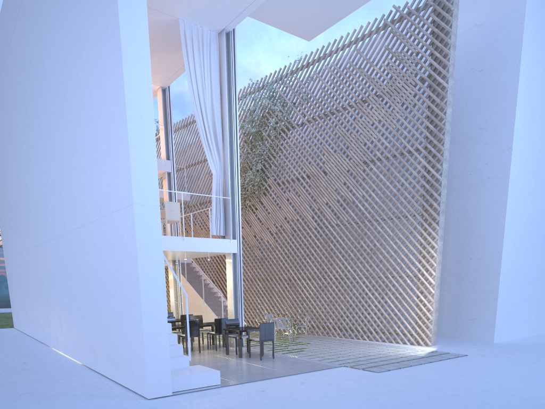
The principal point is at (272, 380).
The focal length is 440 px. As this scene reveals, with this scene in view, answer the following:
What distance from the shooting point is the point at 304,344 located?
6.07 m

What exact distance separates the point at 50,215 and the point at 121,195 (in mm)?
2480

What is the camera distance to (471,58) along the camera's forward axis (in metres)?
5.79

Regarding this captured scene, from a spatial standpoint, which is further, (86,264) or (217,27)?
(217,27)

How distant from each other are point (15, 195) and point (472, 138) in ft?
22.1

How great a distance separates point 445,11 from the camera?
198 inches

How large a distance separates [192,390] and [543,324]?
6039 mm

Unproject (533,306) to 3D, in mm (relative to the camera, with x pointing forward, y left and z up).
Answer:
(6608, -3931, 1119)

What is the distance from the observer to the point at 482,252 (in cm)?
604

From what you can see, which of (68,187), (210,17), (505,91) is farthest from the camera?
(505,91)

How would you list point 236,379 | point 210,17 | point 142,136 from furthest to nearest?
point 210,17 → point 236,379 → point 142,136

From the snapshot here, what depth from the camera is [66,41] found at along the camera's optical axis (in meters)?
3.67

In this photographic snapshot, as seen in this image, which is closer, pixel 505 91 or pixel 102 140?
pixel 102 140

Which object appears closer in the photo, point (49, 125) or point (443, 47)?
point (49, 125)

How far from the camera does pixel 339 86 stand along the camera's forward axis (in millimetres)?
6203

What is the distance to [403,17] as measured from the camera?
539 centimetres

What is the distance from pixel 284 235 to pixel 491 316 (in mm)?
3465

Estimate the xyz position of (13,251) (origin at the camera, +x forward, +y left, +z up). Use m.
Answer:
(7.84, 4.64, 2.32)

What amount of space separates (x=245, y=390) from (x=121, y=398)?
0.96m

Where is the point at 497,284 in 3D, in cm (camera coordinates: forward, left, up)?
(593, -305, 130)

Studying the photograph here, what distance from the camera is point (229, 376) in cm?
407

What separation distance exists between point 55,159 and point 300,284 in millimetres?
3905

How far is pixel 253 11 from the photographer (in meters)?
5.14
